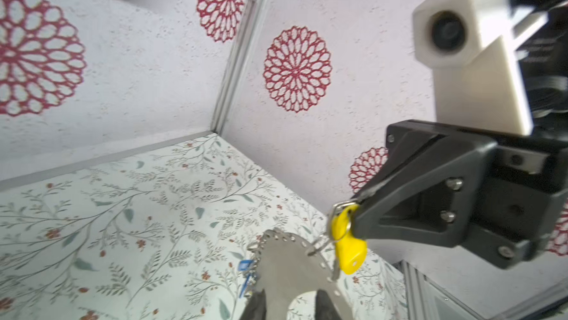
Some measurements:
1. If a photographer sorted just the yellow tag at (351, 247) and the blue tag at (244, 264) into near and far layers, would the yellow tag at (351, 247) go in the background or the foreground?
the foreground
2. If the camera may only move in a straight line, which of the blue tag at (244, 264) or the yellow tag at (351, 247) is the longer trip to bump?
the blue tag
3. Nudging the blue tag at (244, 264) sideways with fingers on its right side in the camera's view: toward the gripper or away from the gripper?
away from the gripper
4. The arm sets a ruler down so it separates the yellow tag at (351, 247) from the blue tag at (244, 264). Which side of the ruler is the blue tag at (244, 264) on in the image, right or left?
left
